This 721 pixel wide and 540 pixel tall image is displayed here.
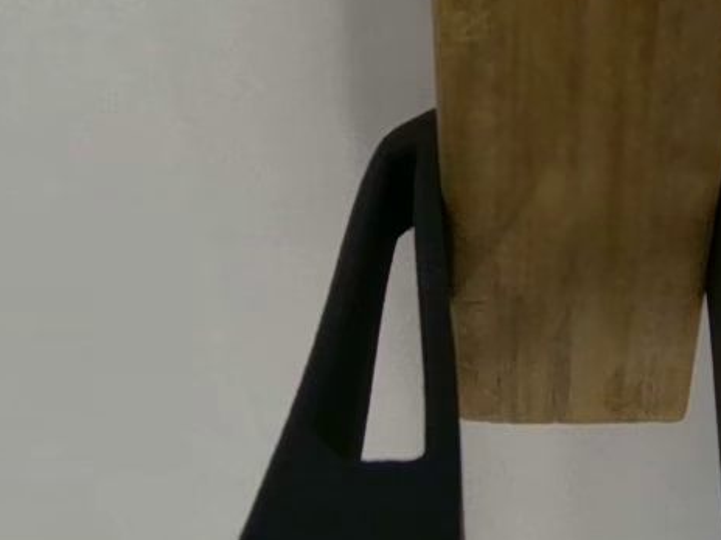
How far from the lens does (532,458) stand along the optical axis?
0.176m

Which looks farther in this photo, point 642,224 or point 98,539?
point 98,539

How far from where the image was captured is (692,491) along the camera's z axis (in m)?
0.172

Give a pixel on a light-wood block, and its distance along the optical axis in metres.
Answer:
(585, 146), 0.100 metres

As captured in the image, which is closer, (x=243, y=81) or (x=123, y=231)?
(x=243, y=81)

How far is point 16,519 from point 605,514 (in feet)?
0.391

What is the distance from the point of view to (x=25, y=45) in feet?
0.492

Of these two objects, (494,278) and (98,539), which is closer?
(494,278)

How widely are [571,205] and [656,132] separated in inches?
0.48

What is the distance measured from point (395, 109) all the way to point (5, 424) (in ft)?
0.347

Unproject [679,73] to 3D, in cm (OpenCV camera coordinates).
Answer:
(3.1, -1.9, 9.4)

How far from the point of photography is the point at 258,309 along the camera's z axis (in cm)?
17.0

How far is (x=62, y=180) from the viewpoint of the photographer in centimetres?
16.3

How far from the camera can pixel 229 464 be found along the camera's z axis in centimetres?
19.5

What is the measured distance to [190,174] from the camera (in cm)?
15.7

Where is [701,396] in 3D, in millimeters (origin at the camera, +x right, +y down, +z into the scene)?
(55, 20, 157)

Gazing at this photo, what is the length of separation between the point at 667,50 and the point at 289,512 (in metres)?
0.054

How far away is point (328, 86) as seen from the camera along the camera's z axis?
5.58 inches
